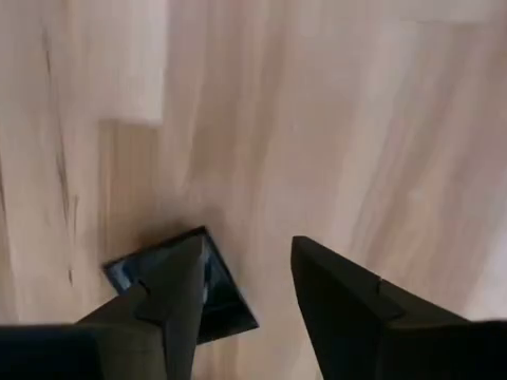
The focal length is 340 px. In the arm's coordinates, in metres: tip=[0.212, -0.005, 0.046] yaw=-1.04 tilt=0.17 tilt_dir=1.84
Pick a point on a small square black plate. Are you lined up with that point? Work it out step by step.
Small square black plate: at (223, 306)
Spot straight below the gripper: (262, 192)
Error right in the picture ≈ -0.017 m
Error up in the picture ≈ -0.058 m
Picture right, in the arm's axes = (cos(yaw), sin(yaw)) = (cos(-1.04), sin(-1.04)) = (0.506, -0.862)
Picture up, in the arm's axes = (-sin(yaw), cos(yaw)) = (0.862, 0.506)
Move = error right * picture right + error up * picture up = -0.017 * (0.506, -0.862) + (-0.058) * (0.862, 0.506) = (-0.059, -0.015) m
New position = tip + move = (0.212, -0.005) + (-0.059, -0.015) = (0.153, -0.020) m
Distance to move = sqrt((-0.059)^2 + (-0.015)^2) = 0.061 m
Lined up (within 0.02 m)? 0.061 >= 0.02, so no
